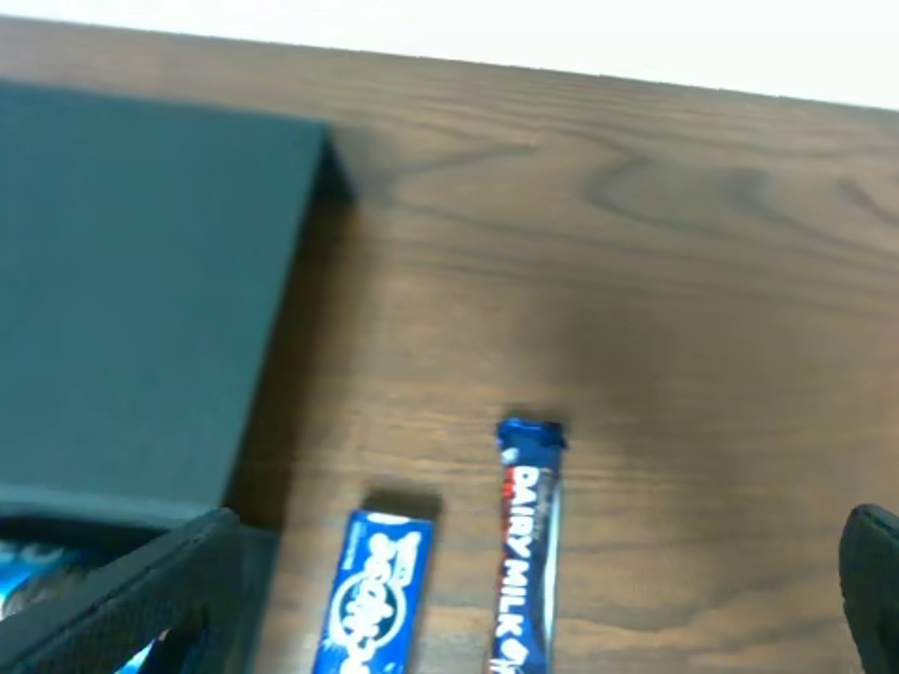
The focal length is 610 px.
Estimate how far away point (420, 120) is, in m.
0.386
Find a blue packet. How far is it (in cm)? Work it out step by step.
Position in the image: (371, 618)
Edge pixels: (333, 588), (417, 607)
Size in the image = √((417 - 333)² + (607 - 588)²) = 86 px
Real size ≈ 3.8 cm
Distance = focal length · real size / size in the image = 610 · 3.8 / 86 = 27.0 cm
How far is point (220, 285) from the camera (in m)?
0.249
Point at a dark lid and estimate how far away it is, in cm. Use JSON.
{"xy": [124, 203], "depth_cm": 25.8}
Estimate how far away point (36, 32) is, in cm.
38.3
